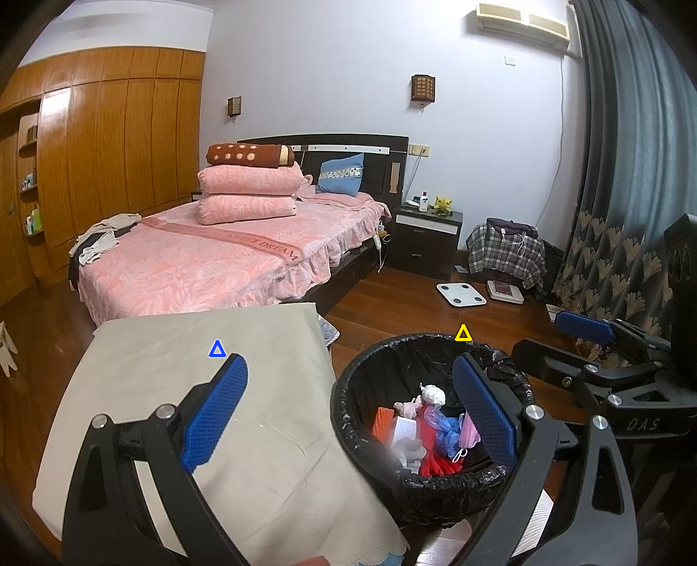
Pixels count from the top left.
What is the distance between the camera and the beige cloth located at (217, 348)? 0.47 m
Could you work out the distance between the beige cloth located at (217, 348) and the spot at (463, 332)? 1.27 m
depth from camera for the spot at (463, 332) 1.38 m
